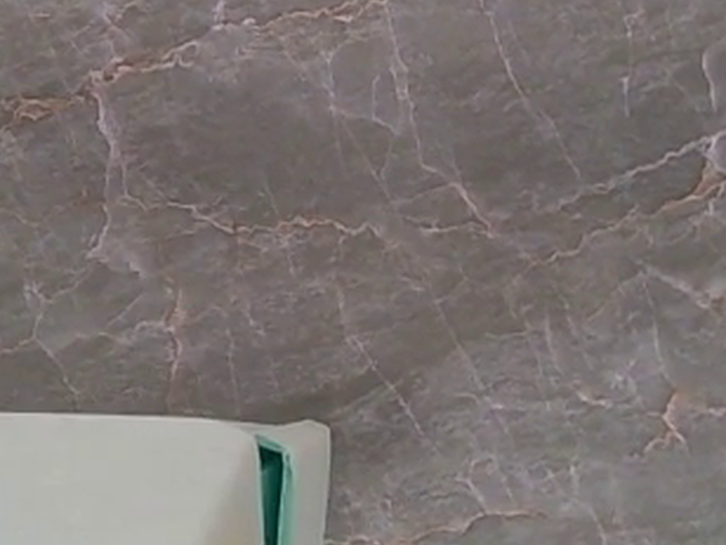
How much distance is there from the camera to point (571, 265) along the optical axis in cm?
20.8

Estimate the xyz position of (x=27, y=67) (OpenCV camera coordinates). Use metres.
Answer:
(-0.081, -0.050, 0.216)

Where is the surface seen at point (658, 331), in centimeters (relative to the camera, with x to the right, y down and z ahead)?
(6.3, 1.3, 20.6)

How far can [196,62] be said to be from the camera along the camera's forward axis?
215mm

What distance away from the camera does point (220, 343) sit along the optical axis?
205 millimetres

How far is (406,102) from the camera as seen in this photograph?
21.4cm

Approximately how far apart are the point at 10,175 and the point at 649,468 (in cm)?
15.8

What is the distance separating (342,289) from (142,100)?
0.214 feet

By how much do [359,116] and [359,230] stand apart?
0.026 m

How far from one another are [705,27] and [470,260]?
75mm

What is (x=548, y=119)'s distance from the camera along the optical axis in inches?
8.39

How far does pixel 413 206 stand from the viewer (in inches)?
8.27

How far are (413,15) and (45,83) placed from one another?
89 mm

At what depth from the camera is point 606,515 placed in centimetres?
20.0

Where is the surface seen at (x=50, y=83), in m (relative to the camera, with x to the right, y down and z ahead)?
(-0.075, -0.045, 0.215)

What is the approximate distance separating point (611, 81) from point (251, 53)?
3.23 inches

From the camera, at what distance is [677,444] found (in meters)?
0.202

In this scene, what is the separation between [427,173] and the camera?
0.211 metres
